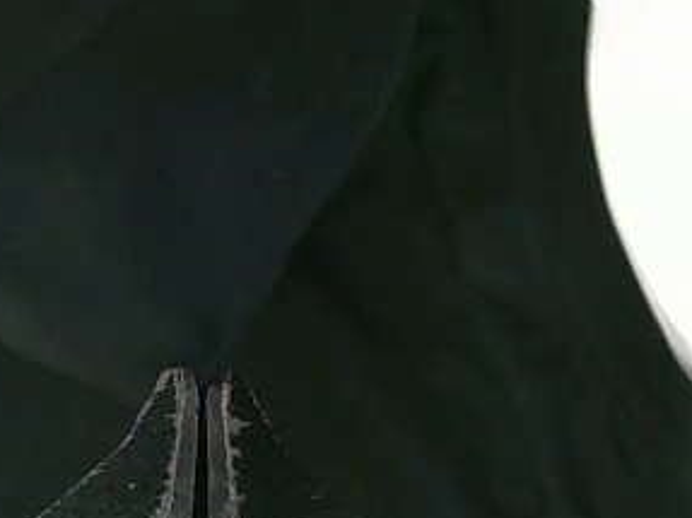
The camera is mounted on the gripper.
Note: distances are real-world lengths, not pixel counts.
Measure the straight-line distance from pixel <649, 507> to pixel <666, 210>.
4.1 in
Measure the straight-line distance from pixel <379, 454> to pixel <394, 290>.
2.4 in
Measure the straight-line distance from pixel <379, 198> to pixel <396, 449>.
3.6 in
Tell me how far into the scene pixel <666, 210> sits, measured from the camera.
12.7 in
What distance separates pixel <379, 198> from the camera?
12.8 in
Tell me the distance from the viewpoint to pixel <396, 449>.
13.4 in
